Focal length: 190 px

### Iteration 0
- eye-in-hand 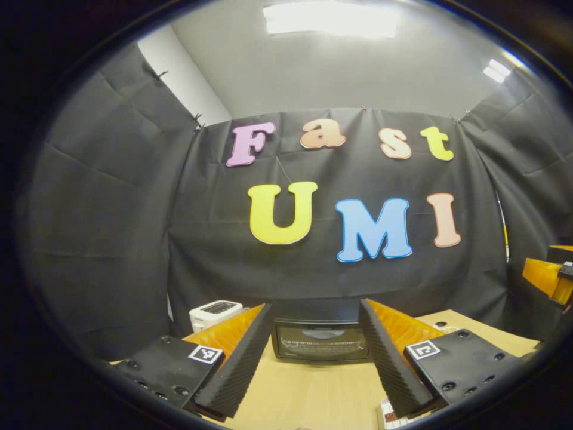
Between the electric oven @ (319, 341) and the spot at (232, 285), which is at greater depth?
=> the spot at (232, 285)
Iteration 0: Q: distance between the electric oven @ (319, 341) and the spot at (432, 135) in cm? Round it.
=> about 139 cm
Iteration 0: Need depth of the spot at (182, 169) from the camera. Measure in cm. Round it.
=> about 112 cm

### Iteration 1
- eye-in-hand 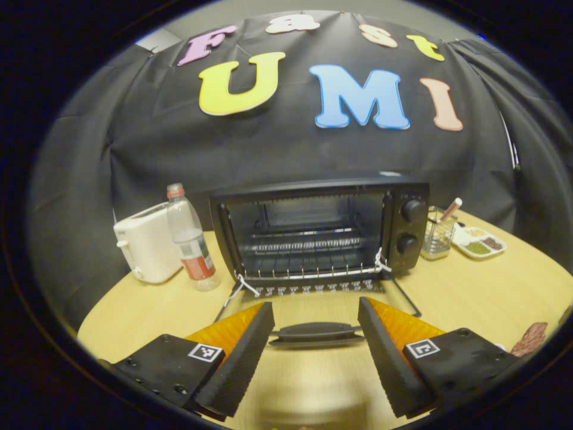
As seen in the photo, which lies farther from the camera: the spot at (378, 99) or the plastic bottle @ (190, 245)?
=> the spot at (378, 99)
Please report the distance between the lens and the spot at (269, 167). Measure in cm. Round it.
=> about 63 cm
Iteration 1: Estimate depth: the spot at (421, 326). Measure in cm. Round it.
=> about 7 cm

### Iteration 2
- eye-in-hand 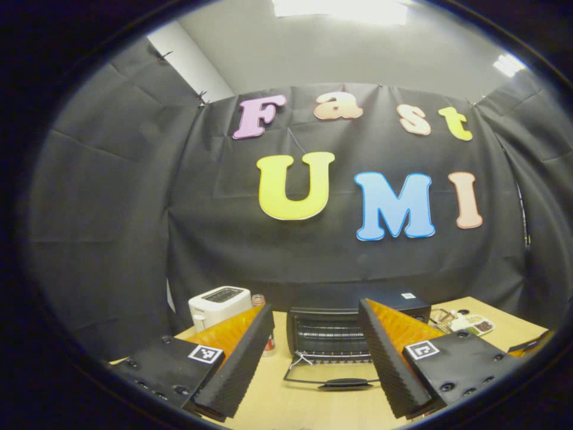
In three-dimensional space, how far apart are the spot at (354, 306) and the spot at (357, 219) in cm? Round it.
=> about 44 cm
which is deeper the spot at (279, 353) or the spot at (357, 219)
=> the spot at (357, 219)
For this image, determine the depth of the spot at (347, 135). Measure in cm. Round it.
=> about 81 cm
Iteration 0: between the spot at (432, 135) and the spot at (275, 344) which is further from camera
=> the spot at (432, 135)
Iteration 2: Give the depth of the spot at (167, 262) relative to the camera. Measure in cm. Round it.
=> about 82 cm
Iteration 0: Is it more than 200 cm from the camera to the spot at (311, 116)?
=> no
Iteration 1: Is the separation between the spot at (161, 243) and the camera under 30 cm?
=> no
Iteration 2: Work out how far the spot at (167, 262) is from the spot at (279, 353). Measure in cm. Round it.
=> about 73 cm
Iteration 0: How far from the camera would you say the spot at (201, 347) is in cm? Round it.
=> about 7 cm
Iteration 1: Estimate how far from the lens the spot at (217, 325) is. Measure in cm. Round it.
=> about 10 cm
